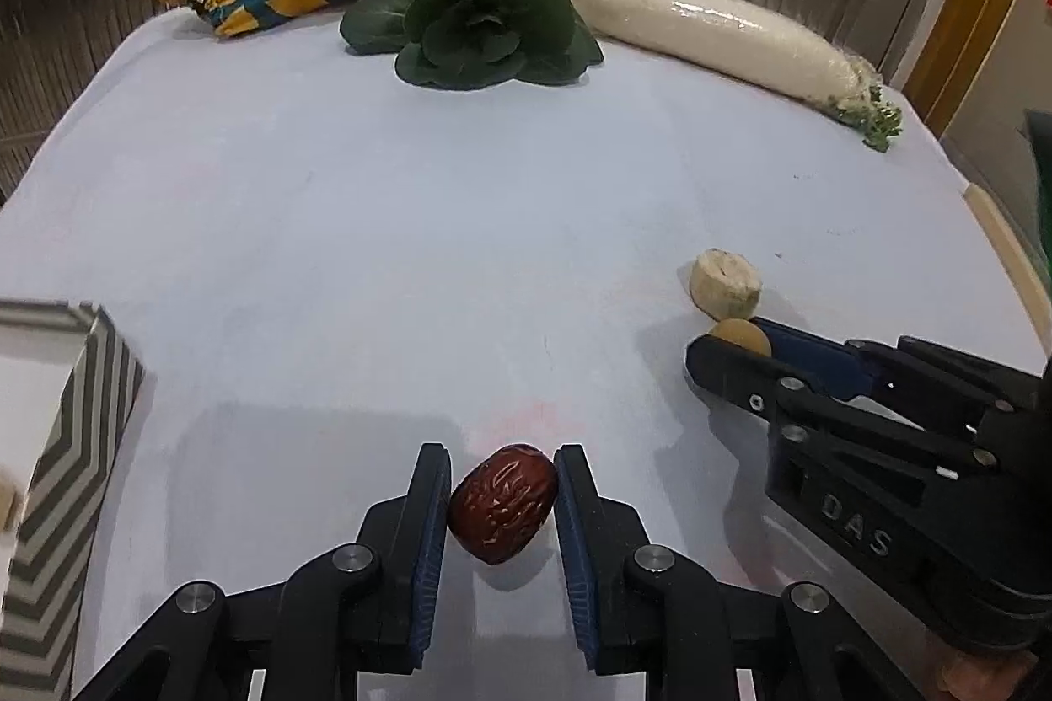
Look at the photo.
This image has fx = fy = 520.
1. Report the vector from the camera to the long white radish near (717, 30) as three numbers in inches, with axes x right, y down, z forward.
(6.9, -9.7, 13.1)
